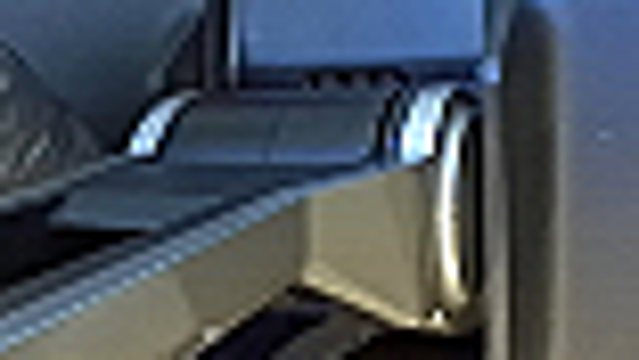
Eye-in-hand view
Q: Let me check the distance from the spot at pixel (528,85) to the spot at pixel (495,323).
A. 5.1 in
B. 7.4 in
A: A
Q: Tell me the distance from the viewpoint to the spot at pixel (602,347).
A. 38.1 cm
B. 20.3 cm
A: A
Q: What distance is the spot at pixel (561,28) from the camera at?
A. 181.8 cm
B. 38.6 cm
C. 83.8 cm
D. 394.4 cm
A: B
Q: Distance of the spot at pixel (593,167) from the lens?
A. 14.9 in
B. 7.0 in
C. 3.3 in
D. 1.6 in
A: A
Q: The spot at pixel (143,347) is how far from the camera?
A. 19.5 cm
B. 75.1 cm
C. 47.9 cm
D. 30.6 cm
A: A
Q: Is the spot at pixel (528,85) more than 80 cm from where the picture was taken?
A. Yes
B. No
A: B
